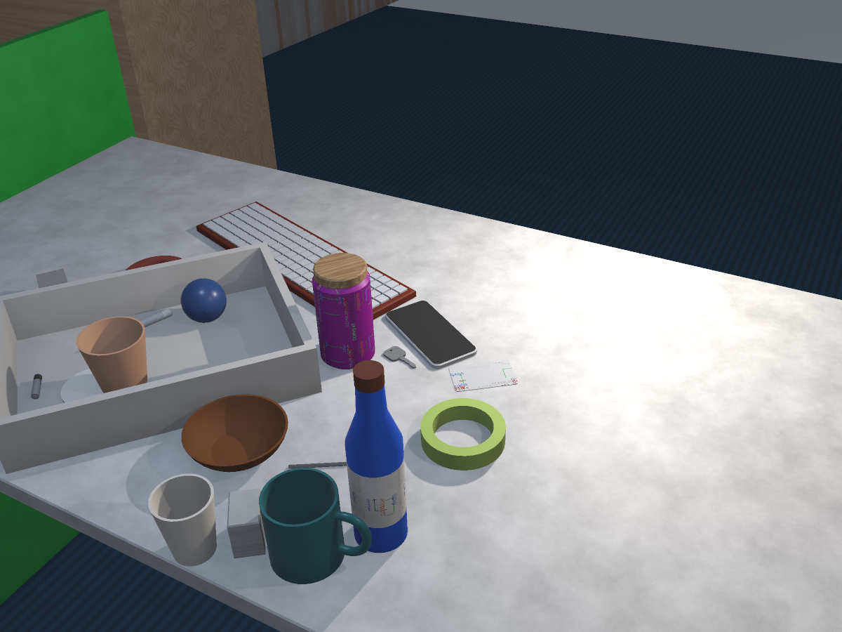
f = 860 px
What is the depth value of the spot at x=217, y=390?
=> Approximately 43.2 in.
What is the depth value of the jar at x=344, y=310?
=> Approximately 44.7 in.
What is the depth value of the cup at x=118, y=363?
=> Approximately 43.8 in.
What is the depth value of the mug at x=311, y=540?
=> Approximately 34.2 in.
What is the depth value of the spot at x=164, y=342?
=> Approximately 49.6 in.
